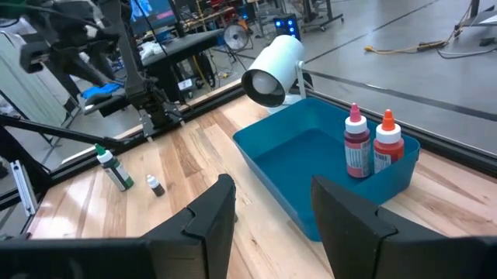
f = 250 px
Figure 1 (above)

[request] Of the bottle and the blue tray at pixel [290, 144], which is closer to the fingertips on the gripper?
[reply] the bottle
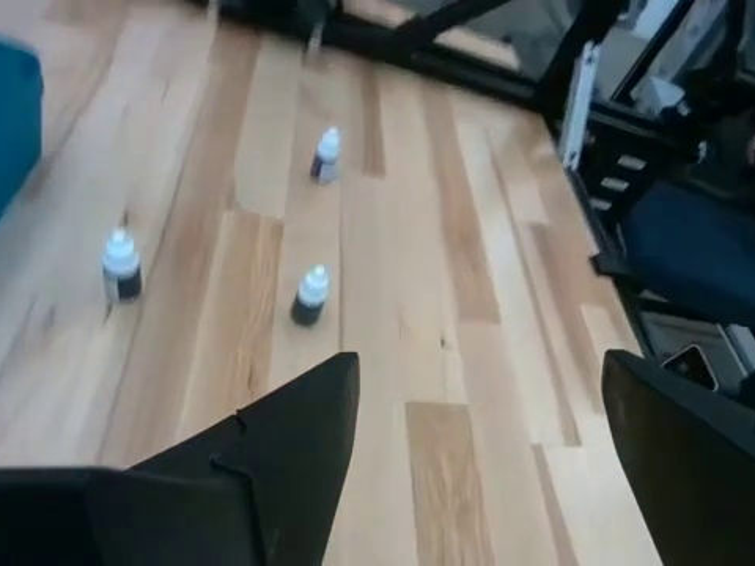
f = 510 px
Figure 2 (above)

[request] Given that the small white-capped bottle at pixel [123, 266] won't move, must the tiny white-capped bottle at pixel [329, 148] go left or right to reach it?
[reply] left
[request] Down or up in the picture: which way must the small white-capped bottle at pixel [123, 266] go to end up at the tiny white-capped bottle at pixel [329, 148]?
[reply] up
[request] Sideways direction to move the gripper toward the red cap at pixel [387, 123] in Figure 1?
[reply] right
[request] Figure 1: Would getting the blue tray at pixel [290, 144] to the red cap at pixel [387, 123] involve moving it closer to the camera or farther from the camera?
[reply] closer
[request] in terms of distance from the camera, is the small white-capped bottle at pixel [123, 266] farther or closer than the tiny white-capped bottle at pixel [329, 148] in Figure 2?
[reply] closer
